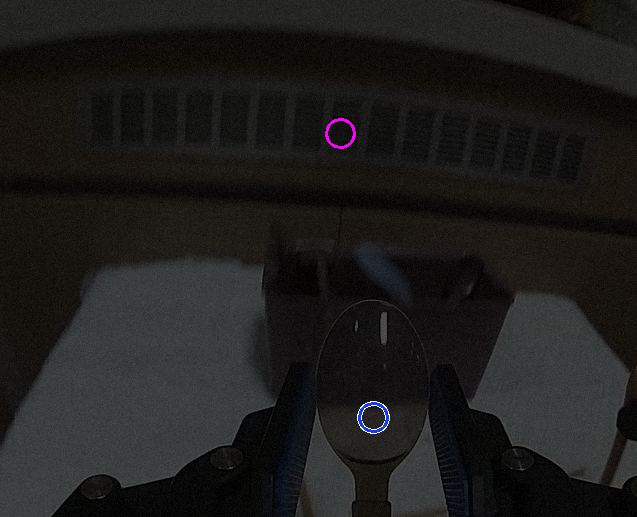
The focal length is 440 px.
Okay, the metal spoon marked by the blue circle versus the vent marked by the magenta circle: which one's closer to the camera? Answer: The metal spoon.
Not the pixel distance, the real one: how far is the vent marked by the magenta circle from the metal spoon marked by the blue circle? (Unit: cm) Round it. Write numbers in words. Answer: Thirty-six centimetres.
